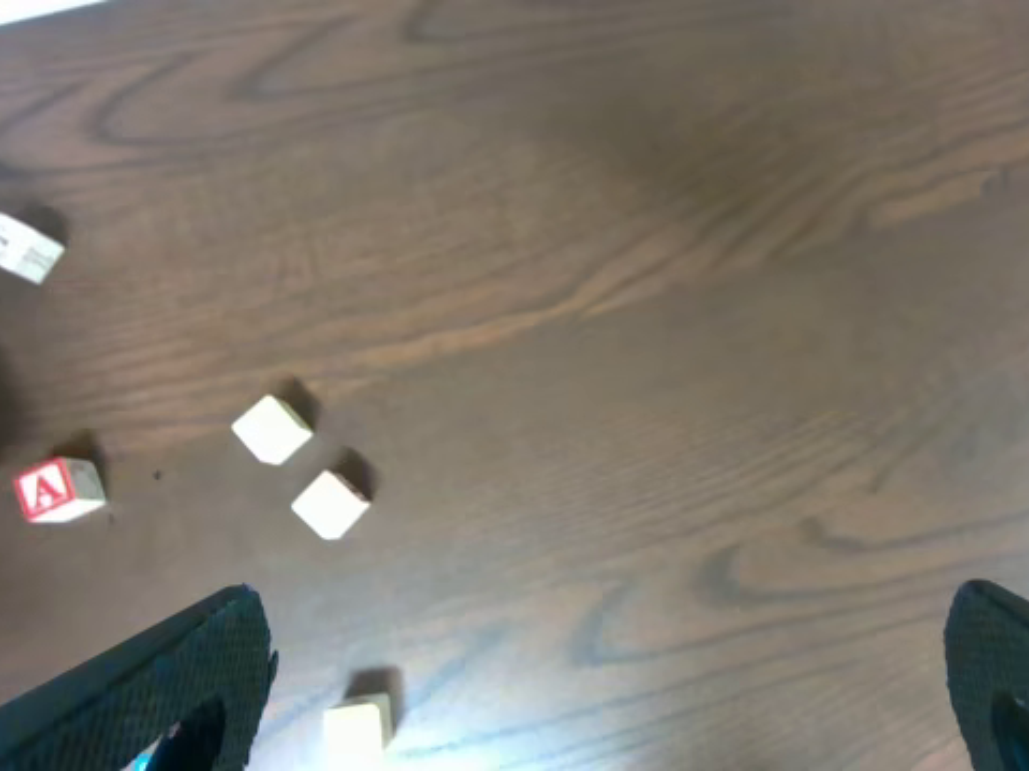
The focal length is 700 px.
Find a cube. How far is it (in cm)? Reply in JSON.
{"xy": [61, 493], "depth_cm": 41.9}
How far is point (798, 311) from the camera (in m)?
0.500
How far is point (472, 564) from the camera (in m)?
0.454
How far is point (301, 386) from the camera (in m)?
0.472
